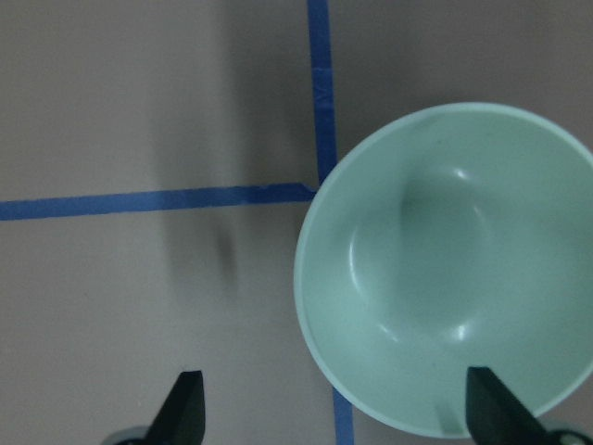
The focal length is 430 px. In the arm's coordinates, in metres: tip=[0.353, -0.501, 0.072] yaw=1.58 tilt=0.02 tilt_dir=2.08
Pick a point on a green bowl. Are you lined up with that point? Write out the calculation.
Green bowl: at (446, 246)
Where the gripper would land: (329, 366)
Offset right in the image ≈ 0.063 m
Offset up in the image ≈ 0.038 m
Image right, in the arm's axes = (cos(yaw), sin(yaw)) = (cos(1.58), sin(1.58)) = (-0.009, 1.000)
Image up, in the arm's axes = (-sin(yaw), cos(yaw)) = (-1.000, -0.009)
Move = offset right × image right + offset up × image up = 0.063 × (-0.009, 1.000) + 0.038 × (-1.000, -0.009) = (-0.039, 0.063) m
New position = tip + move = (0.353, -0.501) + (-0.039, 0.063) = (0.314, -0.438) m
Length of the move = √((-0.039)² + 0.063²) = 0.074 m
Lined up (within 0.02 m)? 0.074 ≥ 0.02, so no
